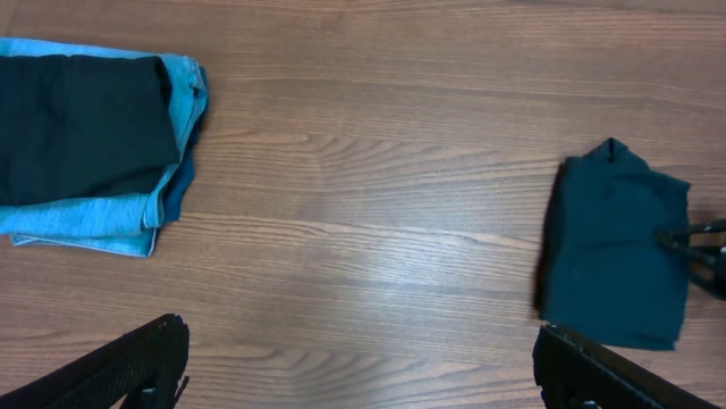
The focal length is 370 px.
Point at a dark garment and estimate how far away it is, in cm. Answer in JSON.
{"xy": [89, 143], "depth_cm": 39.5}
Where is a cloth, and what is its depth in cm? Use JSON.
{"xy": [616, 278], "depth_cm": 44.6}
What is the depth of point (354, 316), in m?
0.46
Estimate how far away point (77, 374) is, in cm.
6.2
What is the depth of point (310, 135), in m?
0.52
